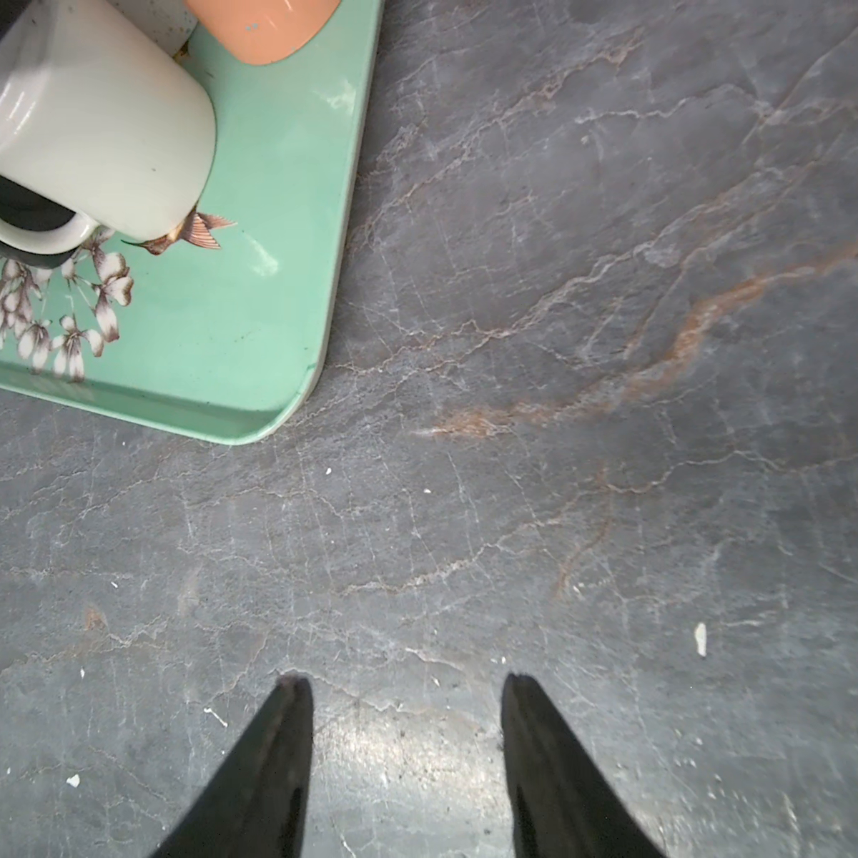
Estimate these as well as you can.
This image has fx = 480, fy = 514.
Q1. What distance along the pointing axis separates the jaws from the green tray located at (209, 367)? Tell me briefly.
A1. Around 0.161 m forward.

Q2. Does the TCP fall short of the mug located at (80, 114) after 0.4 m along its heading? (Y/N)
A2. N

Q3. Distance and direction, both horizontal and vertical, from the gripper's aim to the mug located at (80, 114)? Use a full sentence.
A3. The offset is 0.139 m to the left and 0.108 m up.

